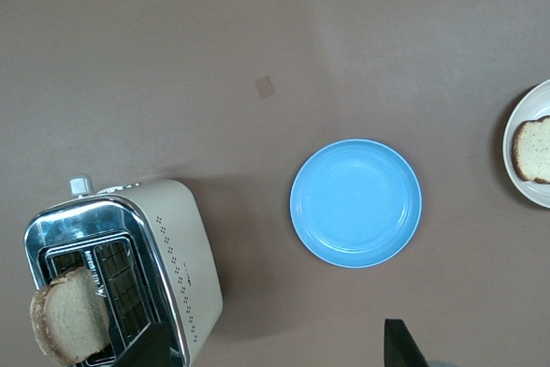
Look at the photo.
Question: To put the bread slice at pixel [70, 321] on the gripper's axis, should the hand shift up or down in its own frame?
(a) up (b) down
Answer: (b)

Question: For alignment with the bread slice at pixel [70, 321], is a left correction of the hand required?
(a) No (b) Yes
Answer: (b)

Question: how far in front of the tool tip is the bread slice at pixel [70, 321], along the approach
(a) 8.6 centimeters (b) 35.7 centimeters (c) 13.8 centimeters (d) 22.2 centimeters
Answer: (d)

